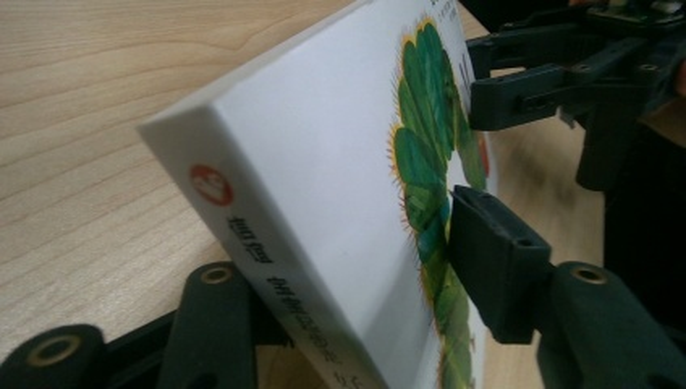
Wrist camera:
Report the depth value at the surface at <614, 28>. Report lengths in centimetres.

18.2

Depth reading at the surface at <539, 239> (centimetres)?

7.3

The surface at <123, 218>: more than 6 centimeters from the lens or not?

yes

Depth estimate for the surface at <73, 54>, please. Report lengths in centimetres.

12.6

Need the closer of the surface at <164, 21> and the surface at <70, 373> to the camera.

surface at <70, 373>

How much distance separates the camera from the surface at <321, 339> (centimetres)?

6.8

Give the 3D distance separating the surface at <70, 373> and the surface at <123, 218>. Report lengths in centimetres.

6.8

